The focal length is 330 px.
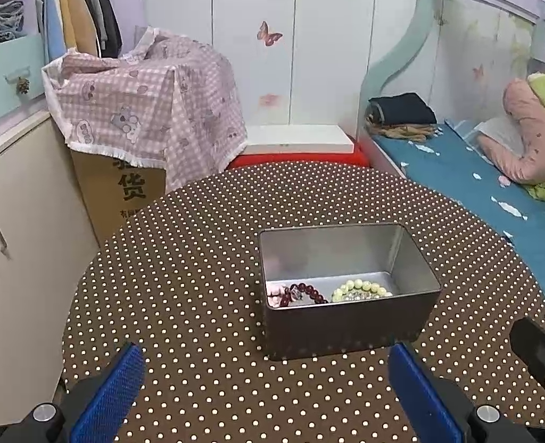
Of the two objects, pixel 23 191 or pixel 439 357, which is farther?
pixel 23 191

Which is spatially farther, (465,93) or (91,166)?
(465,93)

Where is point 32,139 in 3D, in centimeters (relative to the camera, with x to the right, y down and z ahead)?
(-72.5, -27.2, 79.2)

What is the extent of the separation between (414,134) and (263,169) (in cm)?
121.7

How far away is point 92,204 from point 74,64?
53.1cm

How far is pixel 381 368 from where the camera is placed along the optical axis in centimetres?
25.1

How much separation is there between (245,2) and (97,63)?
2.615 ft

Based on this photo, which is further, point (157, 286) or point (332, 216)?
point (332, 216)

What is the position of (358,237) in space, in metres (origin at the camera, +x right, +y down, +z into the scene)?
(0.084, 0.015, 0.315)

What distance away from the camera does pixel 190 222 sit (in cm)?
43.2

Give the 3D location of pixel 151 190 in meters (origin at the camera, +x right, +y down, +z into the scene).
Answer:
(-0.423, -0.114, 1.103)

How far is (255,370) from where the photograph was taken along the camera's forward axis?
253mm

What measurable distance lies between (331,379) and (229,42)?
1630 mm

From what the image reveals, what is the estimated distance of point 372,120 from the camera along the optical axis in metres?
1.545

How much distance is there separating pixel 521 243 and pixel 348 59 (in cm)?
121.7

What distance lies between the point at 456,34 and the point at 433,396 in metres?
2.003

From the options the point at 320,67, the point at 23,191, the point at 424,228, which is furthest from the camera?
the point at 320,67

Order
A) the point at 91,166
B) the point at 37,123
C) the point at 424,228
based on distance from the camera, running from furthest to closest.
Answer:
the point at 91,166 → the point at 37,123 → the point at 424,228

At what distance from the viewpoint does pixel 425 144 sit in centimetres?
147.3

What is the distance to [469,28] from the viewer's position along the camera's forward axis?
1.384m

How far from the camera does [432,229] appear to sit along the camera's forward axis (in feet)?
1.379

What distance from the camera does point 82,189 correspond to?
108.4cm

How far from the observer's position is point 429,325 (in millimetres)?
289
